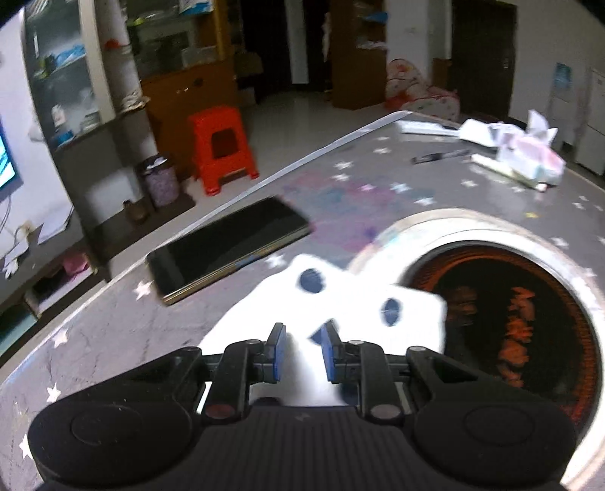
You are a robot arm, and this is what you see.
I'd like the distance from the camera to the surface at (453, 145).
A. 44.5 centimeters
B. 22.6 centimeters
A. 44.5 centimeters
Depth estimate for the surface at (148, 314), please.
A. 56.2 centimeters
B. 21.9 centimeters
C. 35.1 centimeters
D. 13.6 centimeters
B. 21.9 centimeters
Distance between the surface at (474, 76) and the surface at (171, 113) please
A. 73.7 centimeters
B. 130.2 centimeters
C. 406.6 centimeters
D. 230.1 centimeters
C. 406.6 centimeters
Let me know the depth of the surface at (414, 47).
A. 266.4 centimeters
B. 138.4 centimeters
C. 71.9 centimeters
A. 266.4 centimeters
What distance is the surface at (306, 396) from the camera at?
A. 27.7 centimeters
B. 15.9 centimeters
B. 15.9 centimeters
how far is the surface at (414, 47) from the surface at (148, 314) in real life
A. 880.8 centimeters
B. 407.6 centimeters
B. 407.6 centimeters
